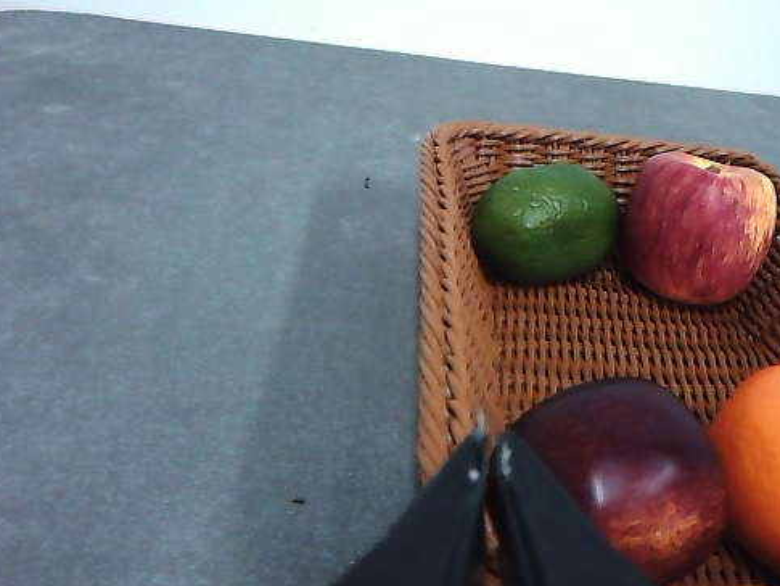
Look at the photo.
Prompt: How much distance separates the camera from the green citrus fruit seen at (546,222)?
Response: 0.335 m.

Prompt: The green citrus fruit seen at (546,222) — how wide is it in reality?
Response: 0.074 m.

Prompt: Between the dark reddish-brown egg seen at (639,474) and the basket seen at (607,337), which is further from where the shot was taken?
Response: The basket.

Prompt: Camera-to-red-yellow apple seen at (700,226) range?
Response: 0.333 m.

